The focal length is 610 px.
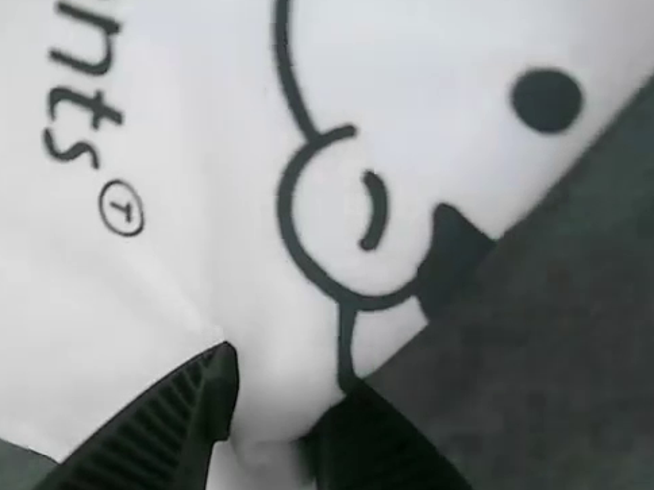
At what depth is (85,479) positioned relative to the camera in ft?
0.282

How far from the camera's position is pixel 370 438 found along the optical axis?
0.101m

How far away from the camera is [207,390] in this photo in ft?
0.364

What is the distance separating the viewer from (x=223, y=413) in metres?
0.113
